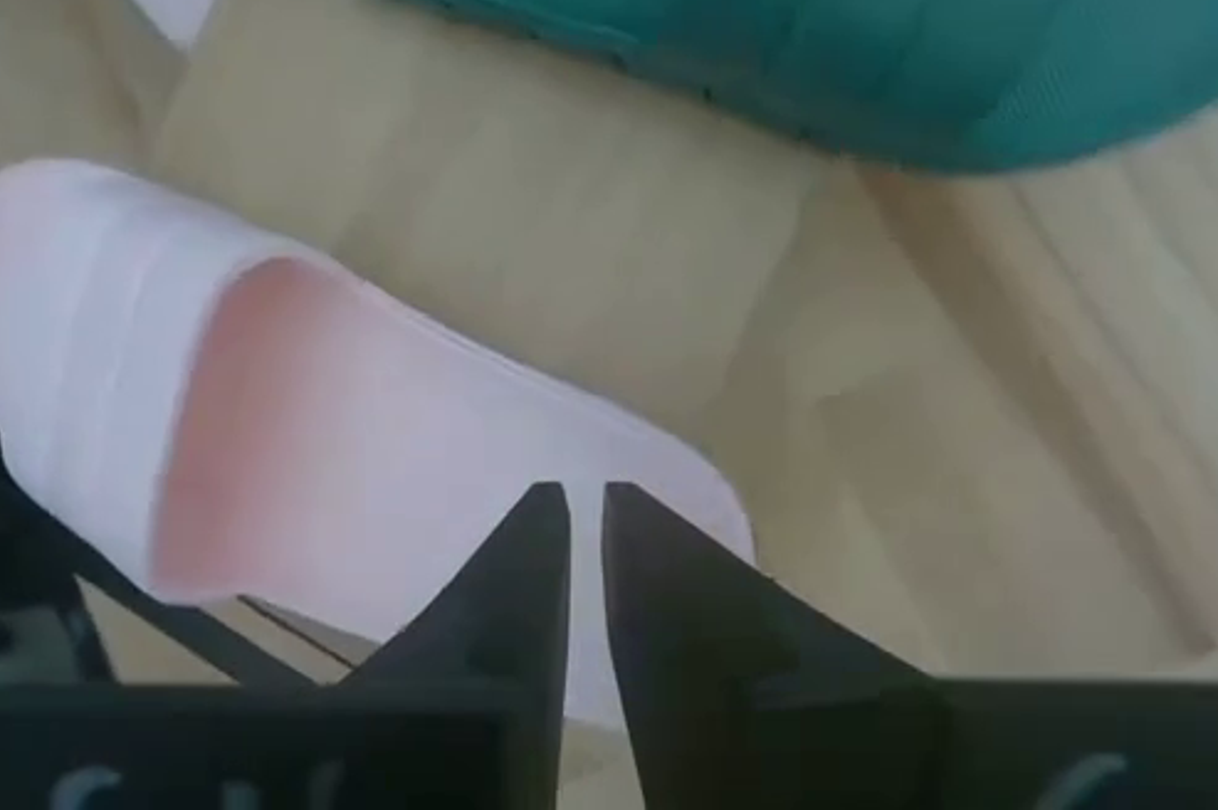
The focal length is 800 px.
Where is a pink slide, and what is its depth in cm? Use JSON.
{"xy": [268, 435], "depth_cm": 21.6}
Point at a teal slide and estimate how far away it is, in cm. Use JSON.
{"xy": [954, 45], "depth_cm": 16.4}
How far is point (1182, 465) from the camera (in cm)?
31.4
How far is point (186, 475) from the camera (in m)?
0.199
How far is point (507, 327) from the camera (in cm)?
23.2
